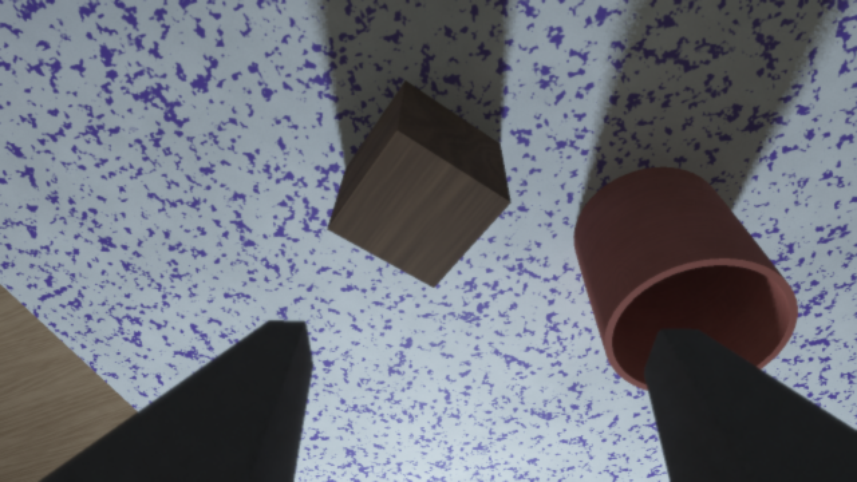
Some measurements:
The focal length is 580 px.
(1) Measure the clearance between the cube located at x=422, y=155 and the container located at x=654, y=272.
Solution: 5.7 cm.
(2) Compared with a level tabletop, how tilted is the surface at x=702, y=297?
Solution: 89 degrees.
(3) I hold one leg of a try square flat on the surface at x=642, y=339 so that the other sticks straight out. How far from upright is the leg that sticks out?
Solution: 90 degrees.
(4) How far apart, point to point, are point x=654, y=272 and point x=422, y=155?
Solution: 10.5 cm.
